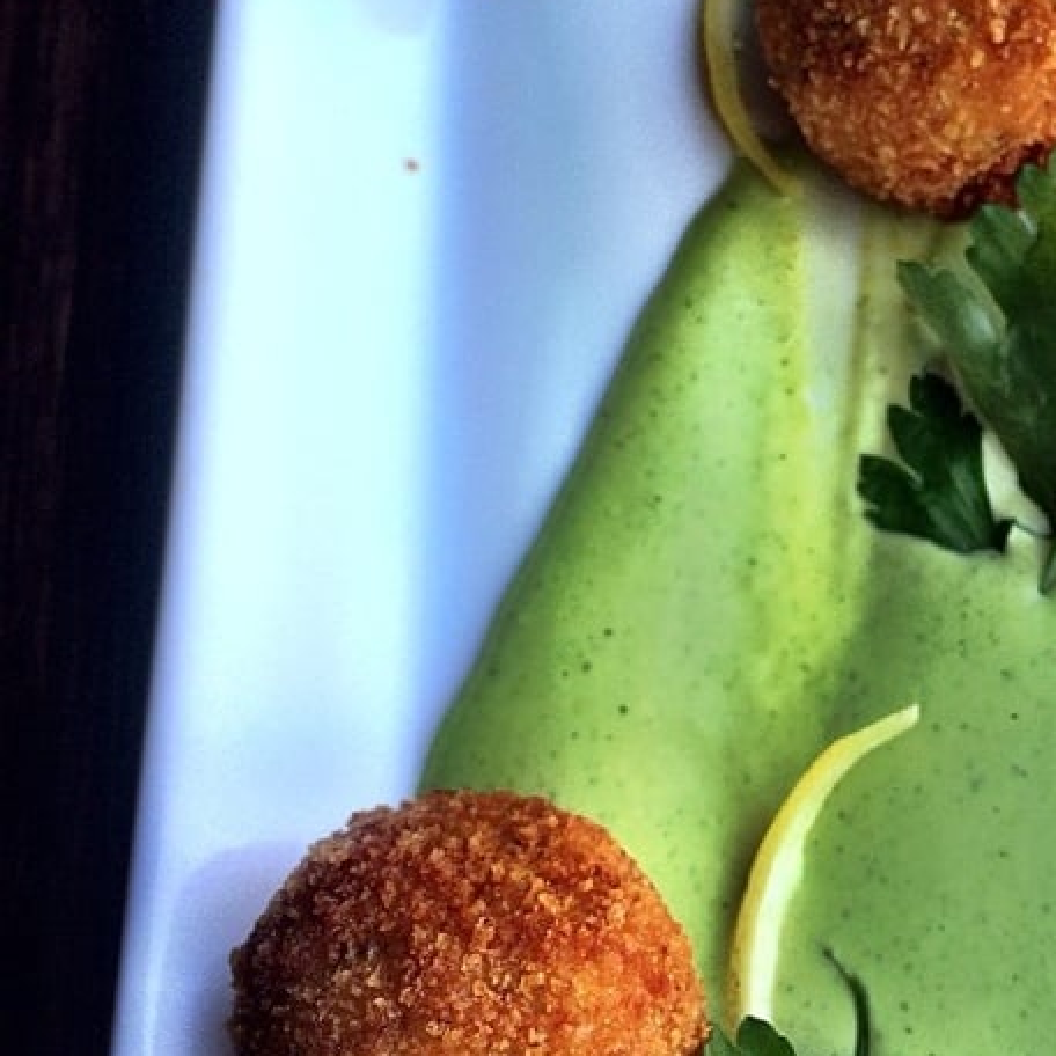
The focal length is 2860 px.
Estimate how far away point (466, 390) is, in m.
0.310
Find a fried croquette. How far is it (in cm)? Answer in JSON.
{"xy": [950, 8], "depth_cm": 30.4}
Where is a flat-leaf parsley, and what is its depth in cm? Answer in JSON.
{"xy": [1045, 364], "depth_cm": 30.1}
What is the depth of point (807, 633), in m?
0.303
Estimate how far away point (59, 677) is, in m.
0.306
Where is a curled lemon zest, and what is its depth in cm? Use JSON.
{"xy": [790, 862], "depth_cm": 28.8}
